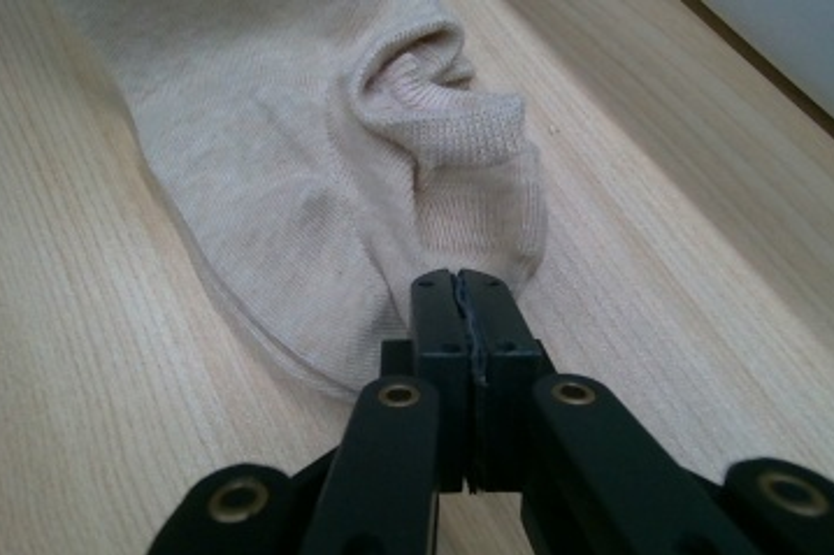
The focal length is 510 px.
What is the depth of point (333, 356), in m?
0.10
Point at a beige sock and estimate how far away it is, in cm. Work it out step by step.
Location: (344, 168)
Opposite edges: (177, 210), (466, 61)
Size in pixels = √((466 − 177)² + (210 − 61)²) = 325 px
True size ≈ 8.2 cm
Depth = focal length × true size ÷ size in pixels = 510 × 8.2 ÷ 325 = 12.9 cm
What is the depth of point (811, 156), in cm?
13.0
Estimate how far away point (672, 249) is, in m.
0.12
